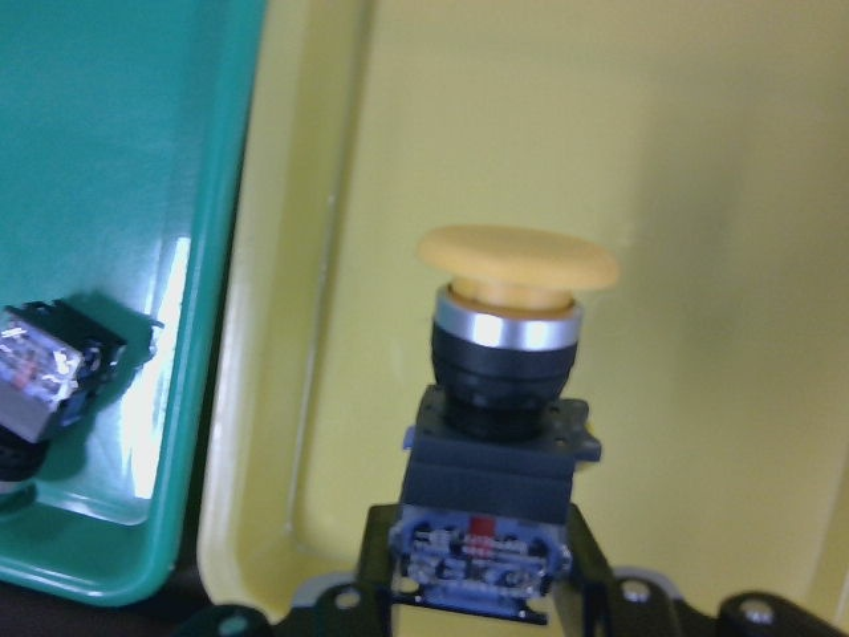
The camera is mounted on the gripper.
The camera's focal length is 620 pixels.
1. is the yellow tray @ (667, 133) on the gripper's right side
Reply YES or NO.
YES.
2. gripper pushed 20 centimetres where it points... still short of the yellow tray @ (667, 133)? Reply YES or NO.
NO.
